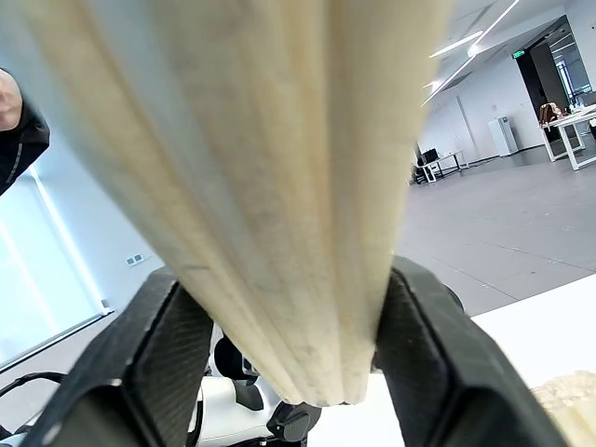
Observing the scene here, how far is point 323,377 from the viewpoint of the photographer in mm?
95

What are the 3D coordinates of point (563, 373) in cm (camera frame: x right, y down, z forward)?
(39.8, 19.5, 41.2)

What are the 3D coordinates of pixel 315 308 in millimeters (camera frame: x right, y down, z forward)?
(5, 16, 66)

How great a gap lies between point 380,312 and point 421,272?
14mm

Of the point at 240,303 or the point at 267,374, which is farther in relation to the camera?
the point at 267,374

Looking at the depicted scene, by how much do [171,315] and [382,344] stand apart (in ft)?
0.171

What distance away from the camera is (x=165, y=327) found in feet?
0.198

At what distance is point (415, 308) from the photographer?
61 mm

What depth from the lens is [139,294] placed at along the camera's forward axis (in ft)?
0.216

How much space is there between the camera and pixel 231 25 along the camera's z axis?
0.030 meters

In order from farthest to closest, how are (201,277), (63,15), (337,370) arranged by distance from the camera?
(337,370)
(201,277)
(63,15)

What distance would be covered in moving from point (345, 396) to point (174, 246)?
3.65 inches

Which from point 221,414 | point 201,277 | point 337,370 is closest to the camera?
point 201,277

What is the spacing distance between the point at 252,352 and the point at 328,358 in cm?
2.3

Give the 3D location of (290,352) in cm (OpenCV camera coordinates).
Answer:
(-0.1, 3.2, 8.2)

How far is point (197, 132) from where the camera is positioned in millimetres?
38

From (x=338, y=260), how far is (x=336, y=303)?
13mm

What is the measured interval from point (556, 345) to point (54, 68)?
2.173ft

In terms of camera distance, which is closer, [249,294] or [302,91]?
[302,91]

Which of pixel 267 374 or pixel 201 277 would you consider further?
pixel 267 374

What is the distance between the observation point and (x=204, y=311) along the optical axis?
0.242ft

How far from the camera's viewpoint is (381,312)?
7.1cm

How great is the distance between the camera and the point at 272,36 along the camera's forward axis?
0.031 m
